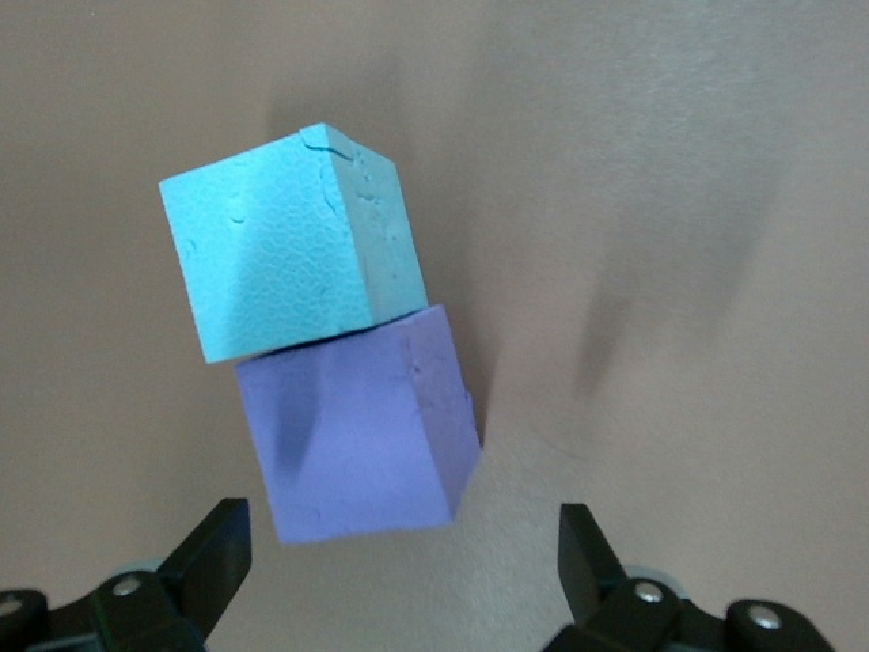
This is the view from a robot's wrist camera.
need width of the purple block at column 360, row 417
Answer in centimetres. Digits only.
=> 7.9
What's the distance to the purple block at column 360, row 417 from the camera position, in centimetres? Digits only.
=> 16.2
